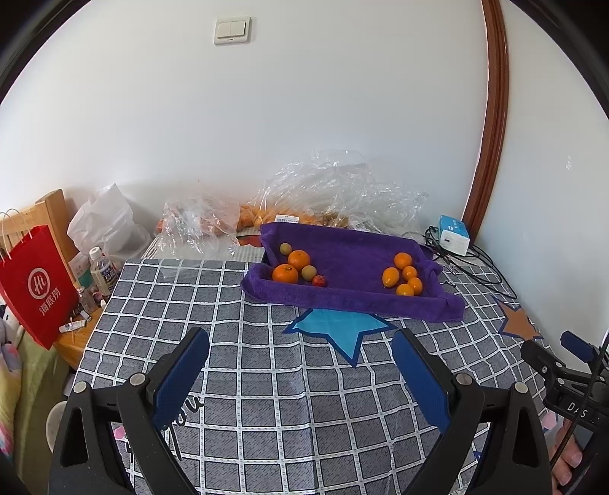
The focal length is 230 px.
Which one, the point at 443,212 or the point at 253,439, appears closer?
the point at 253,439

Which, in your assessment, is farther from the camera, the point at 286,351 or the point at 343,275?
the point at 343,275

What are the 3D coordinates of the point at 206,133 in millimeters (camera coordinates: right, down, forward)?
(-241, -332, 494)

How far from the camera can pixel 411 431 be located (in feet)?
0.66

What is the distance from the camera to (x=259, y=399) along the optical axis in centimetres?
23.0

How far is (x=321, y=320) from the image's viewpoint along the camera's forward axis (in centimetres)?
34.5

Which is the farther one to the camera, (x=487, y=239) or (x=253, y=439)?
(x=487, y=239)

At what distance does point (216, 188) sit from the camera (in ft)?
1.90

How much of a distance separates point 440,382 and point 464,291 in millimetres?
467

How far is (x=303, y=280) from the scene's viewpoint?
0.41 m

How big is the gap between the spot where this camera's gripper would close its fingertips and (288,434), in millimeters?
162

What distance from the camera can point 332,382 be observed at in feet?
0.84

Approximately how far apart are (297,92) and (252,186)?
0.28 m

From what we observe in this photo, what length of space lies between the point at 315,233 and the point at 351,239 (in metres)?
0.08

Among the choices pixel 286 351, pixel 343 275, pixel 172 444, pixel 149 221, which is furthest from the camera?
pixel 149 221

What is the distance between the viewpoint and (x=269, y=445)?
0.618 ft

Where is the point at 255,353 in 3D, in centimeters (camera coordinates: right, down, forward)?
(-5.9, 11.6, 28.5)

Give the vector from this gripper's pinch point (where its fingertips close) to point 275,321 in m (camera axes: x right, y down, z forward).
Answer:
(-0.037, 0.049, 0.204)

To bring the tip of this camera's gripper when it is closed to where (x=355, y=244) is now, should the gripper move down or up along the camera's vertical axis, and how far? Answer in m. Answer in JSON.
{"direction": "up", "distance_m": 0.078}

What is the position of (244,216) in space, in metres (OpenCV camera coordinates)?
(-0.137, -0.115, 0.553)

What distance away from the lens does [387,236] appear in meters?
0.51

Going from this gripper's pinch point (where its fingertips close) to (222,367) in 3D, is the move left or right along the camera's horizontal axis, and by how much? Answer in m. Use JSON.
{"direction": "left", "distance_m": 0.097}

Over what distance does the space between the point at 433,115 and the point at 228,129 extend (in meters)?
0.57

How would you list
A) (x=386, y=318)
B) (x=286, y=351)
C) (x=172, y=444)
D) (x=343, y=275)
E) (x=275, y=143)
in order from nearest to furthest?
(x=172, y=444)
(x=286, y=351)
(x=386, y=318)
(x=343, y=275)
(x=275, y=143)

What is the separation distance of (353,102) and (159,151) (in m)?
0.53

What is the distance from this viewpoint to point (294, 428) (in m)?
0.21

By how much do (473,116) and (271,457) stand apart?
3.066 feet
